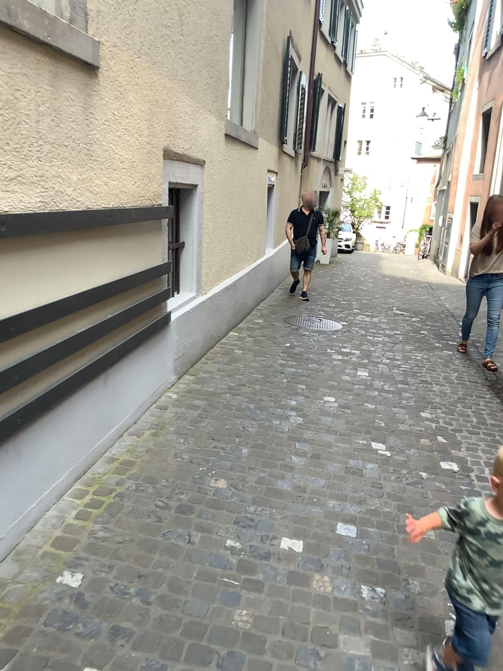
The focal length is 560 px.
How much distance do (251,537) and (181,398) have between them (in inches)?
63.8

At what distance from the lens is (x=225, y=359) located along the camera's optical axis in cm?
491

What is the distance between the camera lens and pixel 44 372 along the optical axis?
227 centimetres

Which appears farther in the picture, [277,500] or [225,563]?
[277,500]

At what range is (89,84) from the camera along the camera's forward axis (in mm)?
2494

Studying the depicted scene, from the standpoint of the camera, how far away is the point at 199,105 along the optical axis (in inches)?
168

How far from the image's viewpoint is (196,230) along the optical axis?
4.66m

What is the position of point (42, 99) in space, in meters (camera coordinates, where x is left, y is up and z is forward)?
(0.80, 0.87, 2.13)

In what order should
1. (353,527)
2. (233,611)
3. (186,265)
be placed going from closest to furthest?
(233,611), (353,527), (186,265)

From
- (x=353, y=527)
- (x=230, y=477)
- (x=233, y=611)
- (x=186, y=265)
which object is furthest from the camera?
(x=186, y=265)

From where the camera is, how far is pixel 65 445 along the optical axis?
2490mm

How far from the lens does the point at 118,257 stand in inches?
119

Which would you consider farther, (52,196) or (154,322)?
(154,322)

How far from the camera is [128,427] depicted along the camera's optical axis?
10.8ft

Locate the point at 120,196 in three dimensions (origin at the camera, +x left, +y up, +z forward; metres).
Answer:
(0.69, 0.70, 2.96)

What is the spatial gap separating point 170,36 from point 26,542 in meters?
3.01

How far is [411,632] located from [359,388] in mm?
2597

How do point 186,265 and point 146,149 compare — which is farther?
point 186,265

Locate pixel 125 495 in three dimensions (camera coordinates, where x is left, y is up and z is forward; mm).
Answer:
(580, -778, 2598)

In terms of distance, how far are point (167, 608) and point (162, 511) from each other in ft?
1.99

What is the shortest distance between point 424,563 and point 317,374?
2.47 meters

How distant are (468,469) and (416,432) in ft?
1.62

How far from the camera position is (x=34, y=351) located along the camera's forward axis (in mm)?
2150
